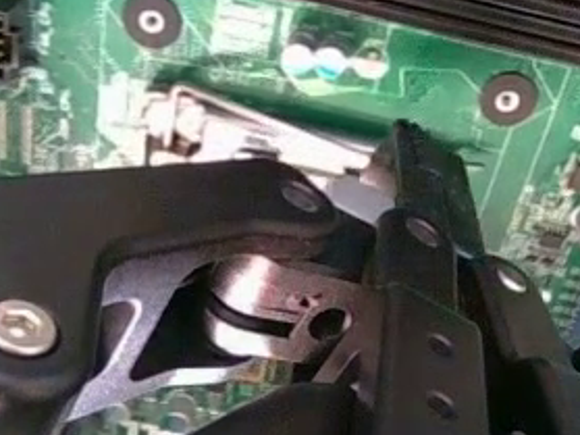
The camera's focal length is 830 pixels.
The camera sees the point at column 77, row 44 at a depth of 17.6 centimetres.
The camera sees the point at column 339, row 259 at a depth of 12.0 centimetres.
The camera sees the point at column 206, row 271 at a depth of 11.7 centimetres.
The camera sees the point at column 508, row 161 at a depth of 17.9 centimetres.
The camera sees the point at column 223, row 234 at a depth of 10.2 centimetres.
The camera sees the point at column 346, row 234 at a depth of 12.5 centimetres.
